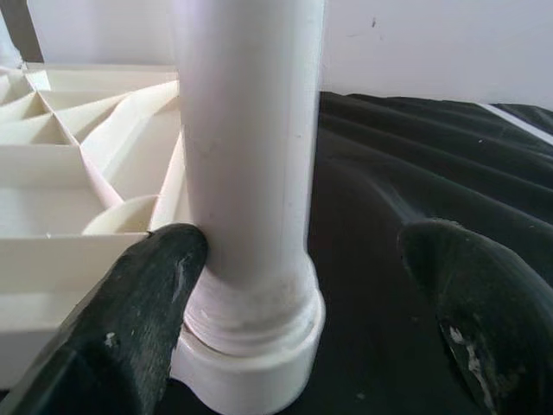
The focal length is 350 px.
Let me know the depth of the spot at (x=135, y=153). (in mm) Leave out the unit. 291
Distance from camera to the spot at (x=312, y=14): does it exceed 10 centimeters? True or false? False
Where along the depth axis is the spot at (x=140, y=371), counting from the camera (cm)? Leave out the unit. 6.2
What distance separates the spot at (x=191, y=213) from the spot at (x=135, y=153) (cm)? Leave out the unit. 21.5
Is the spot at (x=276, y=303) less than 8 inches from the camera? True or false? True
